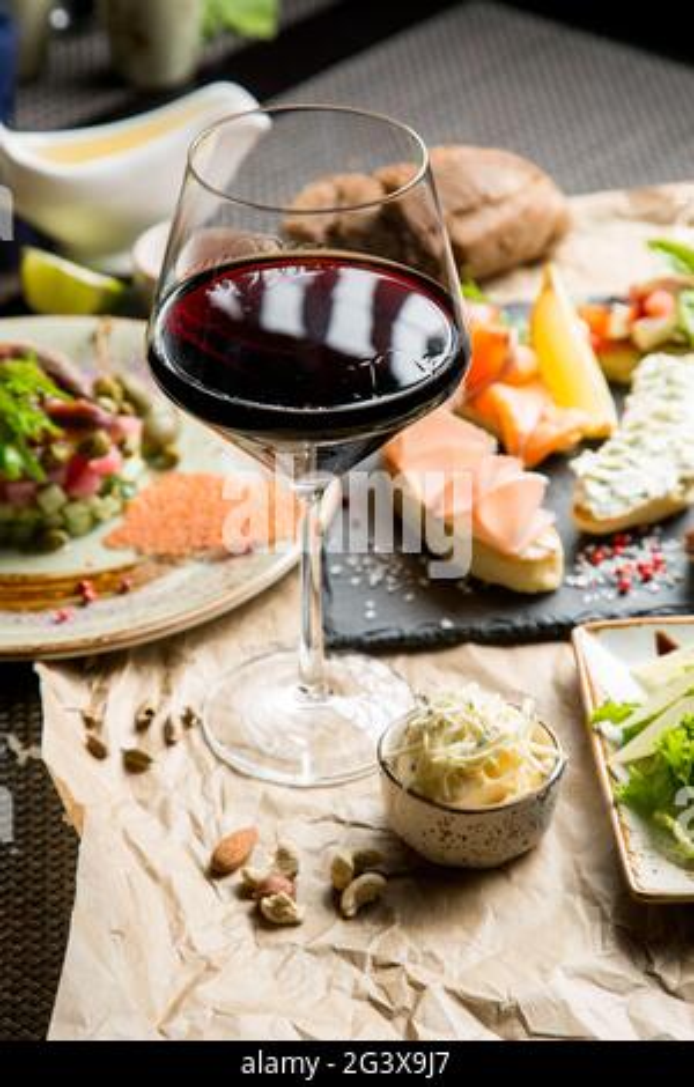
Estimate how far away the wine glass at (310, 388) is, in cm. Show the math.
Edges: (306, 105), (306, 785)
True size: about 22.2 cm
Size in the image = 785 - 105 = 680 px
Focal length: about 2420 px
Depth = focal length * true size / size in the image = 2420 * 22.2 / 680 = 79.0 cm
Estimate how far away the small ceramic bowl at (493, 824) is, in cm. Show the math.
Edges: (377, 764), (566, 764)
True size: about 6.2 cm
Size in the image = 566 - 377 = 189 px
Depth = focal length * true size / size in the image = 2420 * 6.2 / 189 = 79.4 cm
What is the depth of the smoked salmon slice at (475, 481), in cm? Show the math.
Edges: (400, 433), (536, 533)
True size: about 6.7 cm
Size in the image = sqrt((536 - 400)^2 + (533 - 433)^2) = 169 px
Depth = focal length * true size / size in the image = 2420 * 6.7 / 169 = 95.9 cm
